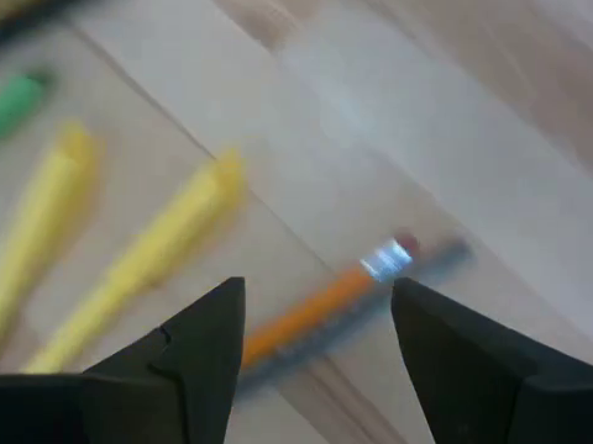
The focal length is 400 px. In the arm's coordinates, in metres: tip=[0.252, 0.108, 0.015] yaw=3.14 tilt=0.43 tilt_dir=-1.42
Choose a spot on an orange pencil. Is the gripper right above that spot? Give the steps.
Orange pencil: pixel (381, 265)
Where the gripper would land: (317, 284)
Error right in the picture ≈ 0.023 m
Error up in the picture ≈ 0.007 m
Picture right, in the arm's axes = (cos(yaw), sin(yaw)) = (cos(3.14), sin(3.14)) = (-1.000, 0.002)
Picture up, in the arm's axes = (-sin(yaw), cos(yaw)) = (-0.002, -1.000)
Move = error right × picture right + error up × picture up = 0.023 × (-1.000, 0.002) + 0.007 × (-0.002, -1.000) = (-0.023, -0.007) m
Target = tip + move = (0.252, 0.108) + (-0.023, -0.007) = (0.229, 0.101) m
Length of the move = √((-0.023)² + (-0.007)²) = 0.024 m
Lined up (within 0.02 m)? 0.024 ≥ 0.02, so no
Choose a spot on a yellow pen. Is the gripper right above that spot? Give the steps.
Yellow pen: pixel (210, 195)
Where the gripper would land: (317, 284)
Error right in the picture ≈ -0.039 m
Error up in the picture ≈ 0.032 m
Picture right, in the arm's axes = (cos(yaw), sin(yaw)) = (cos(3.14), sin(3.14)) = (-1.000, 0.002)
Picture up, in the arm's axes = (-sin(yaw), cos(yaw)) = (-0.002, -1.000)
Move = error right × picture right + error up × picture up = -0.039 × (-1.000, 0.002) + 0.032 × (-0.002, -1.000) = (0.039, -0.032) m
Target = tip + move = (0.252, 0.108) + (0.039, -0.032) = (0.291, 0.076) m
Length of the move = √(0.039² + (-0.032)²) = 0.050 m
Lined up (within 0.02 m)? 0.050 ≥ 0.02, so no
